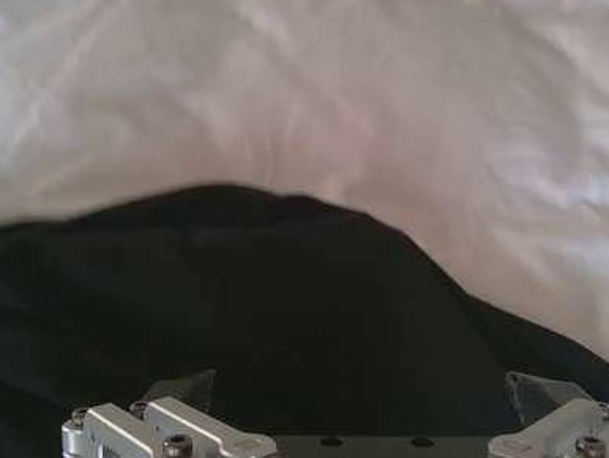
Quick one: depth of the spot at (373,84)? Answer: 46.8 centimetres
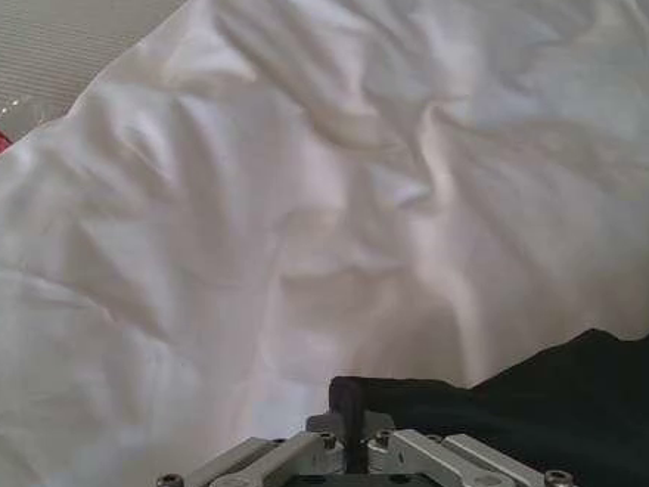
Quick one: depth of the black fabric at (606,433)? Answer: 22.1 centimetres
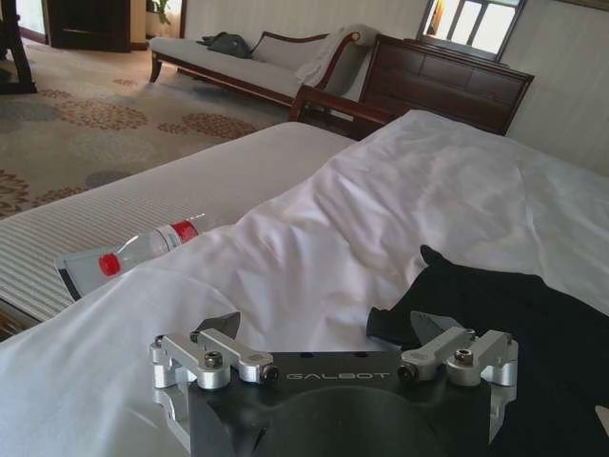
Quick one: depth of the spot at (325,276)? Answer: 42.5 centimetres
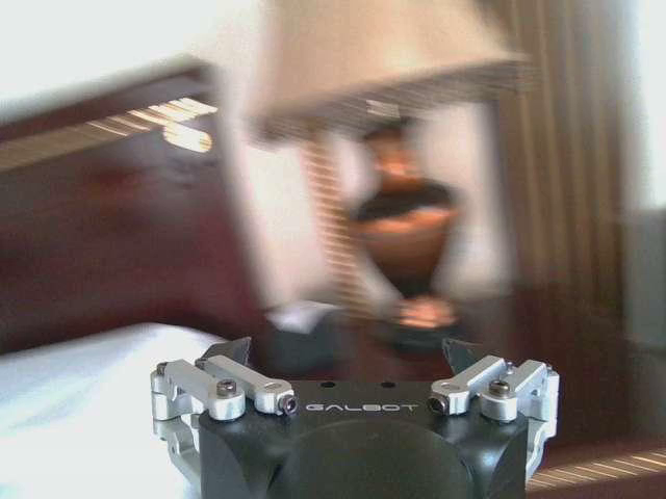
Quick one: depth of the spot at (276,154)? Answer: 91.6 centimetres
